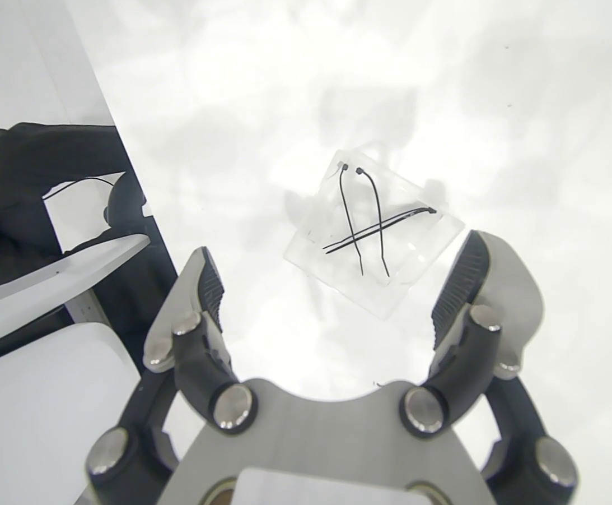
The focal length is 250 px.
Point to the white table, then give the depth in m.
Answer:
[454, 94], 0.149 m

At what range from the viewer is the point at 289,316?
27.4 centimetres

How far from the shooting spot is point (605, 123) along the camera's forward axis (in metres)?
0.13

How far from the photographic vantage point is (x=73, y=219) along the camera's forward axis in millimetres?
1324

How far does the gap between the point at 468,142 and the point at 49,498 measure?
0.50 metres

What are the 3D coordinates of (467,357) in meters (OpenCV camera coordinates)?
(0.044, 0.028, 0.066)

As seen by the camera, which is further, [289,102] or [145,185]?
[145,185]

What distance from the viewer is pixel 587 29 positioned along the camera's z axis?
11.5cm

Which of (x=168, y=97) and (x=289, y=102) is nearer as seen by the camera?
(x=289, y=102)

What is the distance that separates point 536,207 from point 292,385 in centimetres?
30.1

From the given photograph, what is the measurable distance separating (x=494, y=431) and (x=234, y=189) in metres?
0.34

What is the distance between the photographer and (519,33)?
0.13 metres

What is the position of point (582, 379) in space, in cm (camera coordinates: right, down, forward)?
(22.7, 10.4, 19.2)

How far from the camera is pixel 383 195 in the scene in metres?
0.19

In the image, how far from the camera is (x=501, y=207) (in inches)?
6.48

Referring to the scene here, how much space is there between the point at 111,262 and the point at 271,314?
13.95 inches

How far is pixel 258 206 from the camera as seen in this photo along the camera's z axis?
0.768 feet

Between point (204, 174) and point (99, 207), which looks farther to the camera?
point (99, 207)

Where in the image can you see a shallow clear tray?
[393,297]
